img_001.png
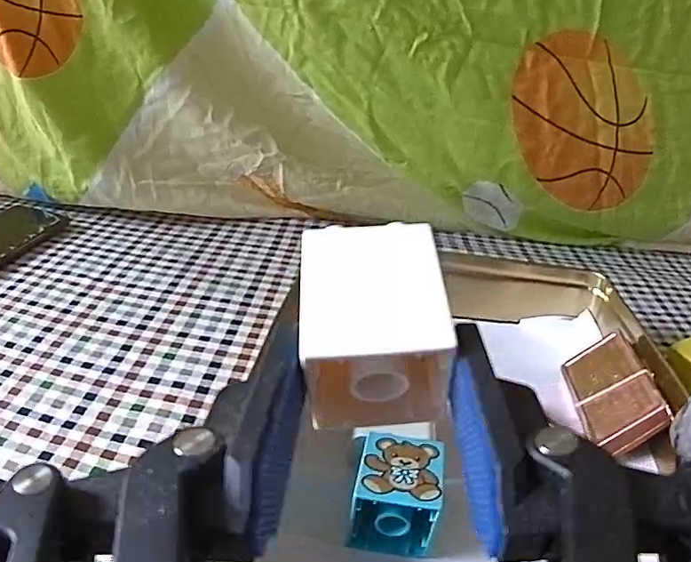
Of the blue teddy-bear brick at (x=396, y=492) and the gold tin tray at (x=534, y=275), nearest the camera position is the blue teddy-bear brick.
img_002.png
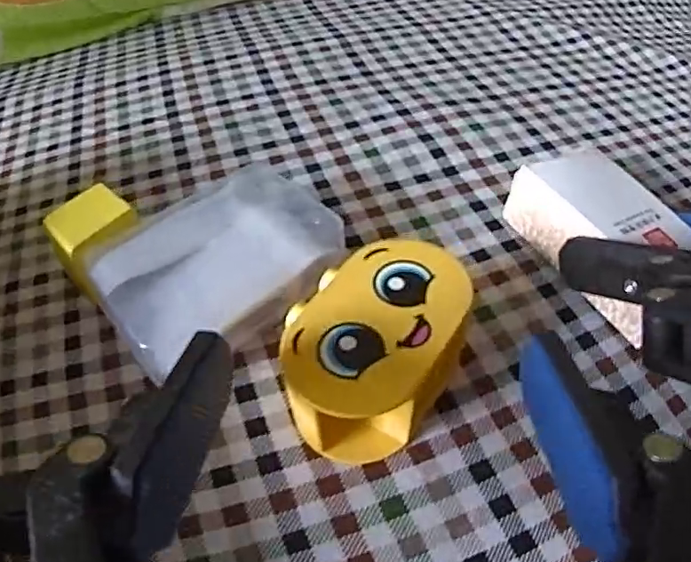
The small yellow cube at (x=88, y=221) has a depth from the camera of 17 centimetres.
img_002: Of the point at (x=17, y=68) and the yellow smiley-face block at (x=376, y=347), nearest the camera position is the yellow smiley-face block at (x=376, y=347).
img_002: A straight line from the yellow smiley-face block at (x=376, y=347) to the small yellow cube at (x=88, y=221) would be 11 centimetres long.
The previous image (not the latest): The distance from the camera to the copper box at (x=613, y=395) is 25 centimetres.
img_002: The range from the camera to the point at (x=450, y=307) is 14 centimetres.
